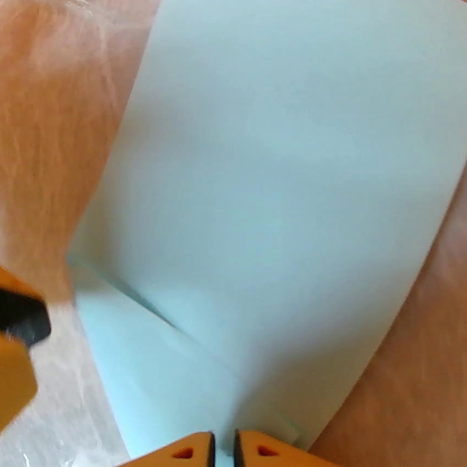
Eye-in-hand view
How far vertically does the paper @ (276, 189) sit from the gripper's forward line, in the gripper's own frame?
0.059 m up
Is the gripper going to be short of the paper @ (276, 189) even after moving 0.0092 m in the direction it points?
yes
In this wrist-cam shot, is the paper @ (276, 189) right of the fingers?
yes
